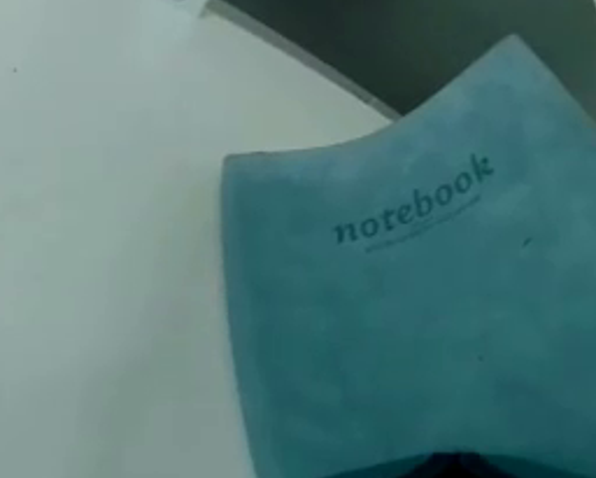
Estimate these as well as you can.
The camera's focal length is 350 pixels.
Compare the spot at [303, 26] with the spot at [473, 469]: which one is closer to the camera?
the spot at [473, 469]
Looking at this photo, would you say the spot at [247, 138] is nearer to the camera than the spot at [289, 120]? (yes/no)
yes
between the spot at [231, 80] and the spot at [352, 43] which is further from camera
the spot at [352, 43]
What depth does the camera see the spot at [168, 120] at?
~18.7 centimeters
